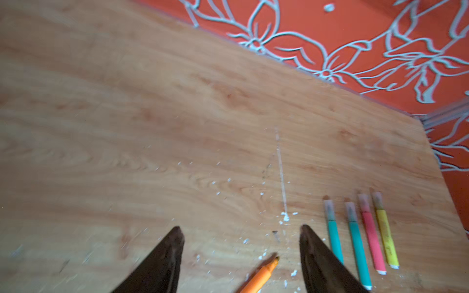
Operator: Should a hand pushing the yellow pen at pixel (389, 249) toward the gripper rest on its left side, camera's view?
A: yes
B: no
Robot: B
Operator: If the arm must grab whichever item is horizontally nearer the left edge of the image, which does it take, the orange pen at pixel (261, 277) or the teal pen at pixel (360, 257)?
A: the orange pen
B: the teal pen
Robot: A
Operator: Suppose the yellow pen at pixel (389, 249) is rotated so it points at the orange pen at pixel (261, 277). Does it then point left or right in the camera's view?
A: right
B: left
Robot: B
